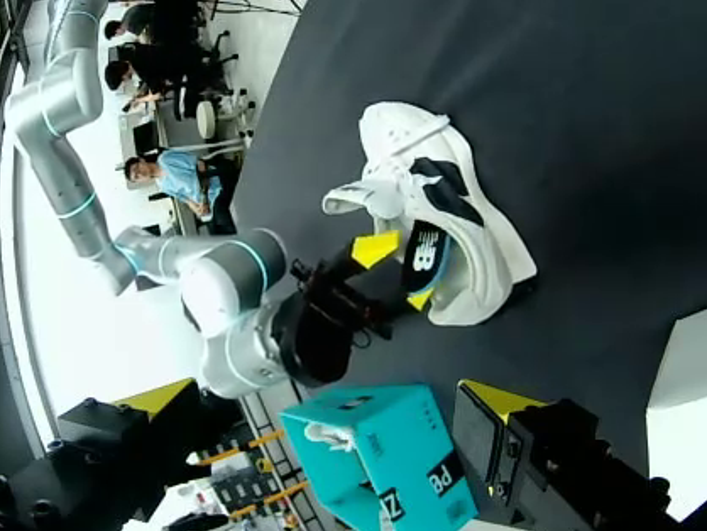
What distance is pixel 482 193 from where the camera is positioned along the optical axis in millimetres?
370

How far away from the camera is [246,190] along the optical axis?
1016mm

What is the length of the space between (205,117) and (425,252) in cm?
277.8

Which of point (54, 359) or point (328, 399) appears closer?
point (328, 399)

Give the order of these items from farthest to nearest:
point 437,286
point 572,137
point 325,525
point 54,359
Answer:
1. point 325,525
2. point 54,359
3. point 437,286
4. point 572,137

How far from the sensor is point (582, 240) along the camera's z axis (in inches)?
11.46

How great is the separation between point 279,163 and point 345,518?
82.2cm

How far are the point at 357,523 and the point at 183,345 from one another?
287.6 centimetres

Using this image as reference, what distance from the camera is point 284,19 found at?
191.5 centimetres

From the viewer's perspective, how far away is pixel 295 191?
0.752 m

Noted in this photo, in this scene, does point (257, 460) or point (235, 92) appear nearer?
point (257, 460)

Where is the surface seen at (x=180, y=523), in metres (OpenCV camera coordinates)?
(-1.196, 1.884, 1.848)

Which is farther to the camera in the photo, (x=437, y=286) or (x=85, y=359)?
(x=85, y=359)

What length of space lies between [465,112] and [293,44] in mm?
422

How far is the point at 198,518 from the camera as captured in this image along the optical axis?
6.263ft

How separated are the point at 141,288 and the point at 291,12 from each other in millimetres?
2638

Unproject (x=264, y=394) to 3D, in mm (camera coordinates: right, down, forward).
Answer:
(-848, 1270, 3252)

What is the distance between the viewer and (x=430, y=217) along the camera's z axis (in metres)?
0.327

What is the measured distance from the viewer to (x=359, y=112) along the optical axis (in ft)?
1.655

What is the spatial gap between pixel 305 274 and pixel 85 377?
3.341 meters

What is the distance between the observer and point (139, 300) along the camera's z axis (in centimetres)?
292.4

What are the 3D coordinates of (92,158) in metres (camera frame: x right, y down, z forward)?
(-2.849, -1.165, 3.020)

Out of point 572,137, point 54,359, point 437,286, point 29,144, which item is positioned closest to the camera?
point 572,137
